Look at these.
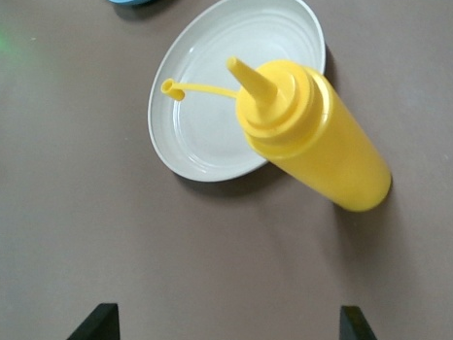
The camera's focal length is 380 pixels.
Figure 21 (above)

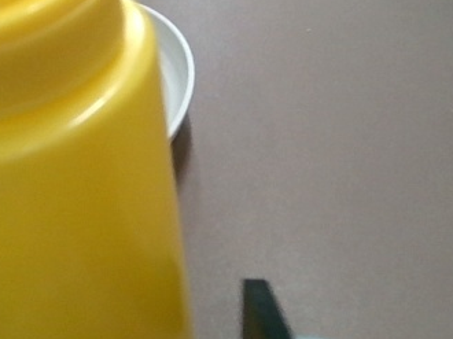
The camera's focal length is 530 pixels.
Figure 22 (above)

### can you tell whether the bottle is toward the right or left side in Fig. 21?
right

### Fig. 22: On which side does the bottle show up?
left

